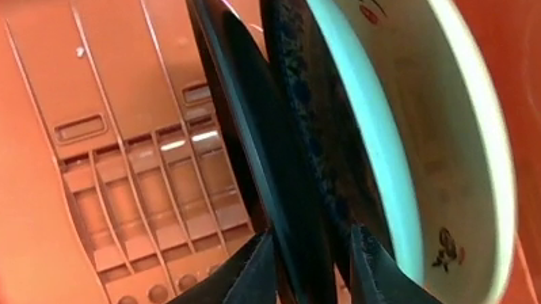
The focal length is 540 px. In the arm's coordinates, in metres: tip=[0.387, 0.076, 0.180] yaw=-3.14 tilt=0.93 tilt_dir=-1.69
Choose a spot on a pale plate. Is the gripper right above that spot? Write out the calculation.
Pale plate: at (439, 113)
Spot straight below the gripper: (313, 238)
Gap right in the image ~ 0.038 m
Gap up in the image ~ 0.036 m
Image right, in the arm's axes = (cos(yaw), sin(yaw)) = (cos(-3.14), sin(-3.14)) = (-1.000, -0.002)
Image up, in the arm's axes = (-sin(yaw), cos(yaw)) = (0.002, -1.000)
Move = gap right * image right + gap up * image up = 0.038 * (-1.000, -0.002) + 0.036 * (0.002, -1.000) = (-0.038, -0.036) m
New position = tip + move = (0.387, 0.076) + (-0.038, -0.036) = (0.349, 0.040) m
Distance to move = sqrt((-0.038)**2 + (-0.036)**2) = 0.052 m
Lined up (within 0.02 m)? 0.052 >= 0.02, so no
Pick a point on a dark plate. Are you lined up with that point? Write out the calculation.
Dark plate: at (235, 97)
Spot straight below the gripper: (313, 238)
Gap right in the image ~ -0.021 m
Gap up in the image ~ 0.037 m
Image right, in the arm's axes = (cos(yaw), sin(yaw)) = (cos(-3.14), sin(-3.14)) = (-1.000, -0.002)
Image up, in the arm's axes = (-sin(yaw), cos(yaw)) = (0.002, -1.000)
Move = gap right * image right + gap up * image up = -0.021 * (-1.000, -0.002) + 0.037 * (0.002, -1.000) = (0.021, -0.037) m
New position = tip + move = (0.387, 0.076) + (0.021, -0.037) = (0.408, 0.039) m
Distance to move = sqrt(0.021**2 + (-0.037)**2) = 0.043 m
Lined up (within 0.02 m)? 0.043 >= 0.02, so no
